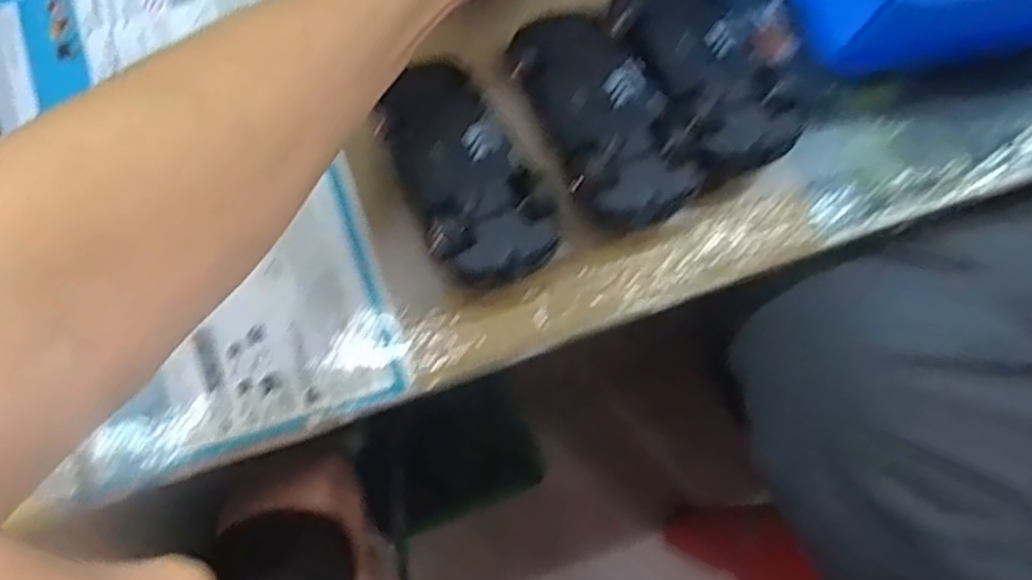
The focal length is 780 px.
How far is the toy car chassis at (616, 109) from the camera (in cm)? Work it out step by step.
Edge pixels: (550, 14), (658, 223)
Real size ≈ 12.5 cm
Size in the image = √((658 - 550)² + (223 - 14)²) = 235 px
Depth = focal length × real size / size in the image = 780 × 12.5 / 235 = 41.5 cm
